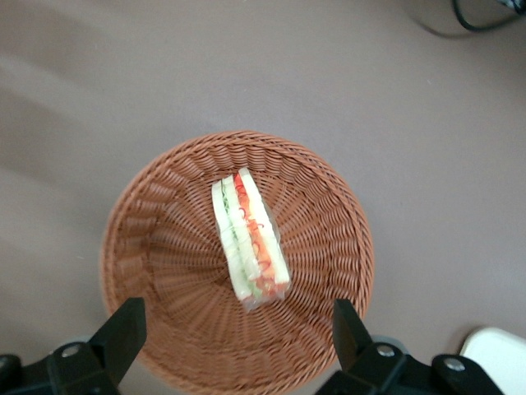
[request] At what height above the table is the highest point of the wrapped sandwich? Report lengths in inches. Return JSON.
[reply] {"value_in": 5.0}
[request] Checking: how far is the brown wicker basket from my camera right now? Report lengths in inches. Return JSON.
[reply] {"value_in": 14.8}
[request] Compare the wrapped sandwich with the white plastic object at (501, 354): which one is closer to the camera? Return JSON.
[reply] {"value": "wrapped sandwich"}
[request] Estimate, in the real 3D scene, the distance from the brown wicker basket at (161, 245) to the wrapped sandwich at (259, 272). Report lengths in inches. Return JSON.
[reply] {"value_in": 6.3}
